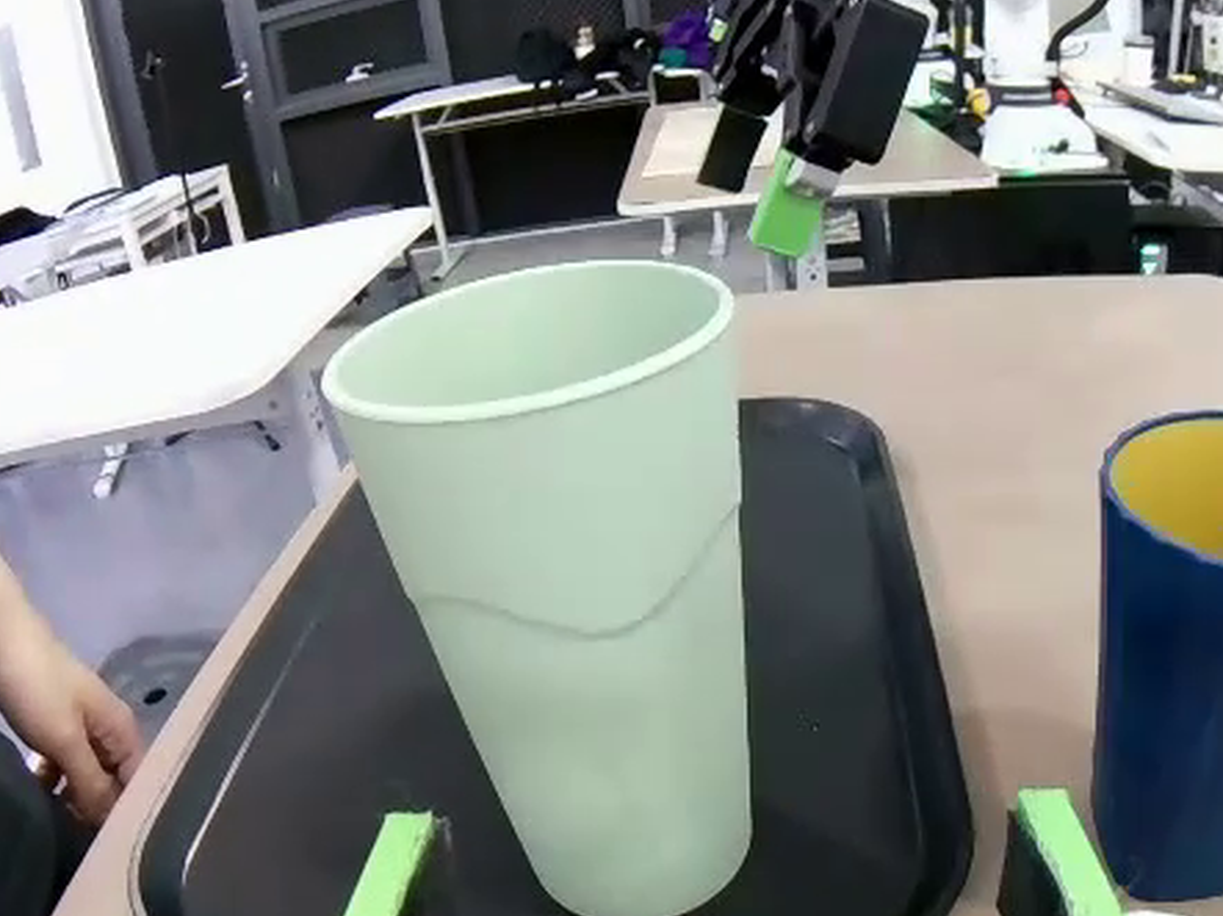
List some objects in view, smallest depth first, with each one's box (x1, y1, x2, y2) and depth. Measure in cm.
white table: [617, 105, 999, 291]; 166.2 cm
white table: [374, 75, 647, 280]; 400.6 cm

